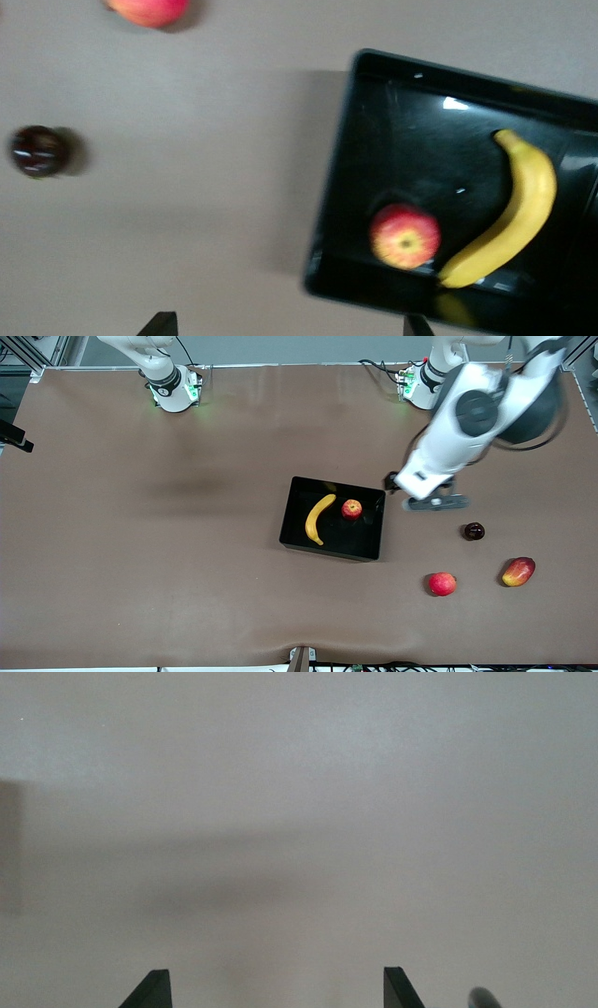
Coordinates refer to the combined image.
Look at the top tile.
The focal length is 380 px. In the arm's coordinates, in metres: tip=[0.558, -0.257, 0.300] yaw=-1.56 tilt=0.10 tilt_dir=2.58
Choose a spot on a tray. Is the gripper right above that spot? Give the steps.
Tray: pixel (421, 126)
Where the gripper would land: (319, 196)
Gap right in the picture: about 0.119 m
Gap up in the picture: about 0.084 m
Picture right, in the arm's axes = (cos(yaw), sin(yaw)) = (cos(-1.56), sin(-1.56)) = (0.011, -1.000)
Picture up, in the arm's axes = (-sin(yaw), cos(yaw)) = (1.000, 0.011)
Move = gap right * picture right + gap up * picture up = 0.119 * (0.011, -1.000) + 0.084 * (1.000, 0.011) = (0.085, -0.118) m
New position = tip + move = (0.558, -0.257) + (0.085, -0.118) = (0.643, -0.375) m
Distance to move = sqrt(0.085^2 + (-0.118)^2) = 0.145 m
Lined up (within 0.02 m)? 0.145 >= 0.02, so no
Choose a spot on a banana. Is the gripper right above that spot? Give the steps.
Banana: pixel (518, 215)
Where the gripper would land: (319, 196)
Gap right in the picture: about 0.219 m
Gap up in the picture: about -0.014 m
Picture right, in the arm's axes = (cos(yaw), sin(yaw)) = (cos(-1.56), sin(-1.56)) = (0.011, -1.000)
Picture up, in the arm's axes = (-sin(yaw), cos(yaw)) = (1.000, 0.011)
Move = gap right * picture right + gap up * picture up = 0.219 * (0.011, -1.000) + (-0.014) * (1.000, 0.011) = (-0.012, -0.219) m
New position = tip + move = (0.558, -0.257) + (-0.012, -0.219) = (0.546, -0.476) m
Distance to move = sqrt((-0.012)^2 + (-0.219)^2) = 0.219 m
Lined up (within 0.02 m)? 0.219 >= 0.02, so no
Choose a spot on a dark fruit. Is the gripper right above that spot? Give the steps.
Dark fruit: pixel (37, 149)
Where the gripper would land: (319, 196)
Gap right in the picture: about -0.312 m
Gap up in the picture: about 0.065 m
Picture right, in the arm's axes = (cos(yaw), sin(yaw)) = (cos(-1.56), sin(-1.56)) = (0.011, -1.000)
Picture up, in the arm's axes = (-sin(yaw), cos(yaw)) = (1.000, 0.011)
Move = gap right * picture right + gap up * picture up = -0.312 * (0.011, -1.000) + 0.065 * (1.000, 0.011) = (0.062, 0.313) m
New position = tip + move = (0.558, -0.257) + (0.062, 0.313) = (0.620, 0.056) m
Distance to move = sqrt(0.062^2 + 0.313^2) = 0.319 m
Lined up (within 0.02 m)? 0.319 >= 0.02, so no
